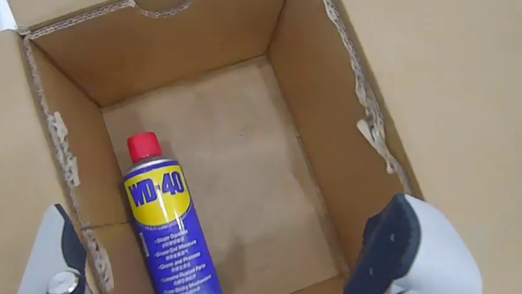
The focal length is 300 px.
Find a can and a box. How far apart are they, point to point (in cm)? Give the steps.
Can: at (167, 223), depth ≈ 29.2 cm
Box: at (428, 89), depth ≈ 20.8 cm
Offset in the image plane ≈ 23.0 cm
Depth offset = 29.2 - 20.8 = 8.4 cm
Total distance = √(offset in the image plane² + depth offset²) = √(23.0² + 8.4²) = 24.5 cm
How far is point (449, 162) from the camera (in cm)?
20.6
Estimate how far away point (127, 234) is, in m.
0.28
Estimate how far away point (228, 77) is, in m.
0.37
